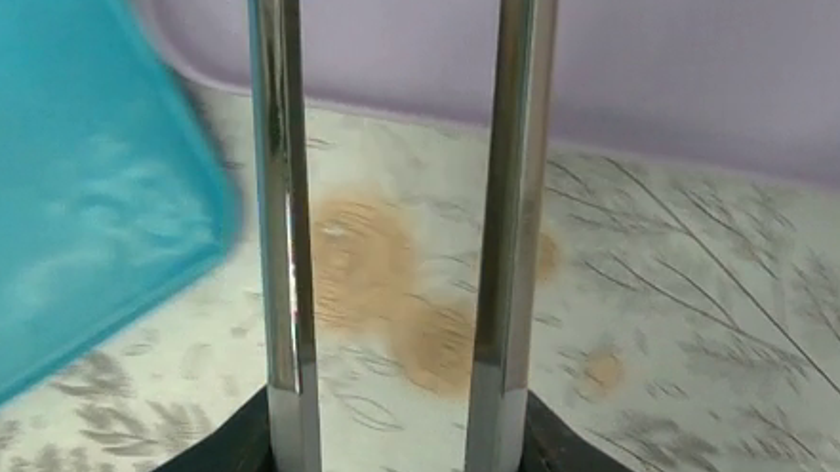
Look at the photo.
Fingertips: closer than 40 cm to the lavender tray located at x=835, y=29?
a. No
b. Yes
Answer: b.
